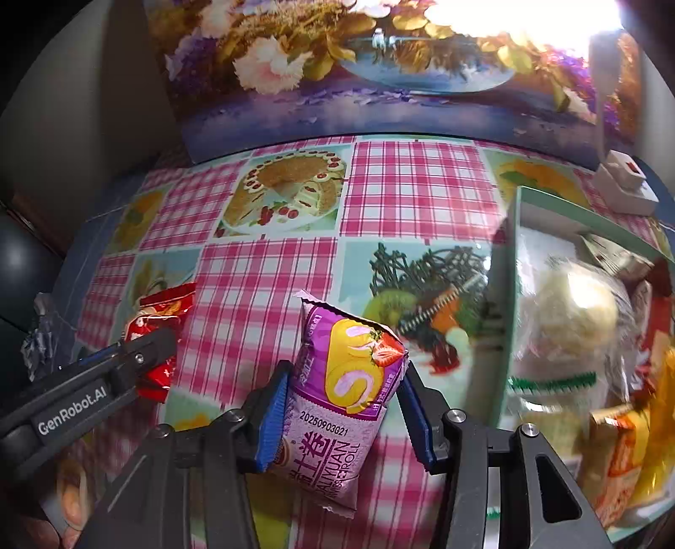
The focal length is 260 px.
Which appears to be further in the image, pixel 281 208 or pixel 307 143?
pixel 307 143

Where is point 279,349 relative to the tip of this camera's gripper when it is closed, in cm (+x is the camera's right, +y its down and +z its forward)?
(-4.0, -0.4, 2.7)

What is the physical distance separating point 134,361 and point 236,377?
0.232ft

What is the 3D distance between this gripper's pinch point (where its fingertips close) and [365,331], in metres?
0.039

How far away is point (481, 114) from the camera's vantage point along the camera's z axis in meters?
0.182

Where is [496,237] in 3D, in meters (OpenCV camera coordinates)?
(0.111, -0.043, 0.159)

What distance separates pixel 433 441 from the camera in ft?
0.222

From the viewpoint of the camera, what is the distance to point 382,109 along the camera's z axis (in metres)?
0.207

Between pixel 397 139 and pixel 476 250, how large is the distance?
14.7 cm

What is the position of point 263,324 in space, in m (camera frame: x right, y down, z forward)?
(-0.052, 0.018, 0.166)

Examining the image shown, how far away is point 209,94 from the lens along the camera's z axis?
0.205m

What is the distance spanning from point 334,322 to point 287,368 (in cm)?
3.0

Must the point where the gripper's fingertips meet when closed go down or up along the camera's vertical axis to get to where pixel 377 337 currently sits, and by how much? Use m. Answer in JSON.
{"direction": "up", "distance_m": 0.021}

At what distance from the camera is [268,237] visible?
0.194 meters

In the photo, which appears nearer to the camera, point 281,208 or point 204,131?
point 281,208

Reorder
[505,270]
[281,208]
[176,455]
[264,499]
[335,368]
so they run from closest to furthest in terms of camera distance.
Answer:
[176,455], [335,368], [264,499], [505,270], [281,208]

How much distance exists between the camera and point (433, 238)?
16.7cm

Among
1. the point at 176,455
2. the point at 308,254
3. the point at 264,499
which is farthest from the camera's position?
the point at 308,254

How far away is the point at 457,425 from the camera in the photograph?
0.226ft

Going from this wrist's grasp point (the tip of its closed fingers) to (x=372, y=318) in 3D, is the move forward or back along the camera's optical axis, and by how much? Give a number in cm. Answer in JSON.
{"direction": "forward", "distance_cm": 2.4}

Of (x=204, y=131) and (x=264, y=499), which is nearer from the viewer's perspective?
(x=264, y=499)

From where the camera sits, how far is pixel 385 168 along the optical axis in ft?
0.672

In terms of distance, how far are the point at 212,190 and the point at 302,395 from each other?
0.830ft

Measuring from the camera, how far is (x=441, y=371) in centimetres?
13.3

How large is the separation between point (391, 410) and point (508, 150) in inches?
10.46

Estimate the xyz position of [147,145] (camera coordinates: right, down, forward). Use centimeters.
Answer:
(-41.0, -32.0, 35.8)

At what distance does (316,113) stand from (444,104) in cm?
13.3
